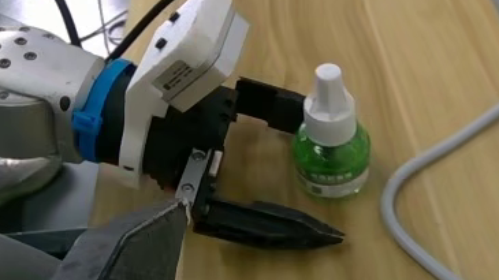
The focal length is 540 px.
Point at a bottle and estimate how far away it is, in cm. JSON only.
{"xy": [331, 149], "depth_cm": 28.9}
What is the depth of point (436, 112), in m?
0.359
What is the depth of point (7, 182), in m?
1.098
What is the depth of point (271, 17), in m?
0.434
